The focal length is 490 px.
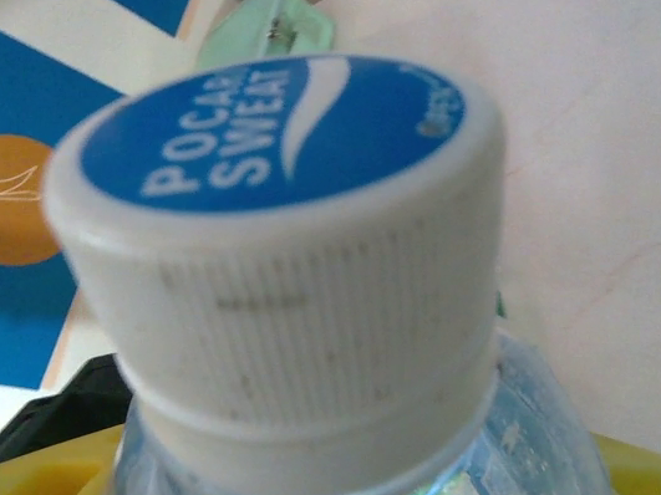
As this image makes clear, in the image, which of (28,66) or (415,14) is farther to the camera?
(28,66)

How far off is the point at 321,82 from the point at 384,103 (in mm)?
13

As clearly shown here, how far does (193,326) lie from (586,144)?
1.005ft

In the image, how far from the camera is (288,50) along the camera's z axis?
1.809 feet

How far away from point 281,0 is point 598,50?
1.221ft

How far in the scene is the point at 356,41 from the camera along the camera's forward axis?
567 millimetres

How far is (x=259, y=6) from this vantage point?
1.935ft

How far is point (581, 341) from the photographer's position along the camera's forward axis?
0.257 metres

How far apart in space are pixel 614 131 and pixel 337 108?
0.279m

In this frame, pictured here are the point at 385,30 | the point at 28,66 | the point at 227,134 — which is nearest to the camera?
the point at 227,134

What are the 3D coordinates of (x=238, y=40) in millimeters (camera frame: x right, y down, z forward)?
(-112, -253, 608)

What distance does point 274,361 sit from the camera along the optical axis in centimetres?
5.4

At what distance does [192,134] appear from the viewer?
6.6 cm

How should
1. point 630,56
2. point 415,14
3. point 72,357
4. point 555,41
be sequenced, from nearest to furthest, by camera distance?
point 630,56, point 555,41, point 415,14, point 72,357

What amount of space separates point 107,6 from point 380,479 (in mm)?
761

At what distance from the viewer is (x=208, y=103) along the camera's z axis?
7.4 cm

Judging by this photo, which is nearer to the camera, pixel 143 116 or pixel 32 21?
pixel 143 116

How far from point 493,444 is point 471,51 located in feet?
1.310

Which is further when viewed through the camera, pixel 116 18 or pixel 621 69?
pixel 116 18

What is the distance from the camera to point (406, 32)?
493mm

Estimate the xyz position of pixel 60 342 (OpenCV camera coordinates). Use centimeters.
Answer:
(-35.8, 12.7, 65.4)

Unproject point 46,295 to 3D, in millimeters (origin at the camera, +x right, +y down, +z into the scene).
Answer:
(-368, 63, 643)

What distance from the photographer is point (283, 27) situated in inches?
21.90
